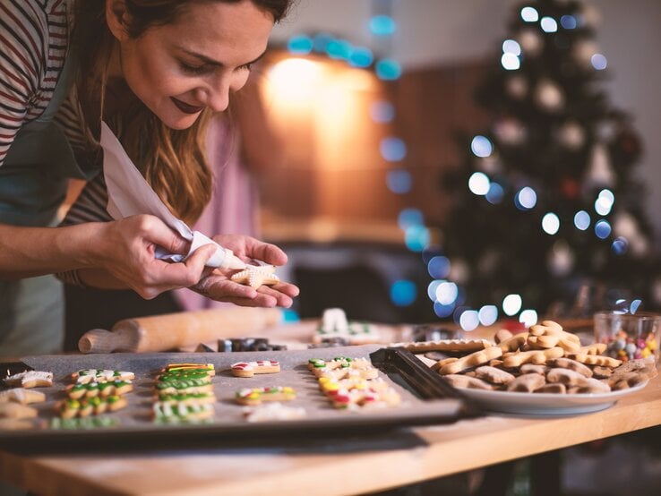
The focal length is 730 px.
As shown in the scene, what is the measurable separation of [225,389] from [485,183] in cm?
319

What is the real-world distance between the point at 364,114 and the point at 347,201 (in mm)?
858

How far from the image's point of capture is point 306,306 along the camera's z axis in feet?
13.3

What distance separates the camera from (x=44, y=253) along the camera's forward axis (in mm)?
1112

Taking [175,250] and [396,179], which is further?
[396,179]

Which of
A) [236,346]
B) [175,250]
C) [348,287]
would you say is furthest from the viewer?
[348,287]

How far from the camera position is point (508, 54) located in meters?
4.05

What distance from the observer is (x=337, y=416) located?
83 centimetres

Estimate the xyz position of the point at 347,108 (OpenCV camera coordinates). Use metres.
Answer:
(0.16, -1.36, 7.09)

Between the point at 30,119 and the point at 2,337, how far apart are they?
0.60 m

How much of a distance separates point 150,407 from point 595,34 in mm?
3933

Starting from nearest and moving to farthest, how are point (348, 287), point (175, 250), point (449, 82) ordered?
point (175, 250) < point (348, 287) < point (449, 82)

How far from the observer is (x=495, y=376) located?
1012mm

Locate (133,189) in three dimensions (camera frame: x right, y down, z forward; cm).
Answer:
(-32, -10, 118)

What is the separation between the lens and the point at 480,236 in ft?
13.3

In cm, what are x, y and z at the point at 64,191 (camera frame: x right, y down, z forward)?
(-58, -12, 158)

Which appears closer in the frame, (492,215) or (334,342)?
(334,342)

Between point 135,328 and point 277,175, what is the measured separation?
5.86 m

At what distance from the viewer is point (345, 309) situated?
12.7 ft

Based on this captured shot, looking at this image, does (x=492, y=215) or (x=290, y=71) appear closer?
(x=492, y=215)

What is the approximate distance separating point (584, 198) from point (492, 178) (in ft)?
1.67

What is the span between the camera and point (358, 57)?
6434 mm

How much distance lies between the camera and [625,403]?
3.42ft
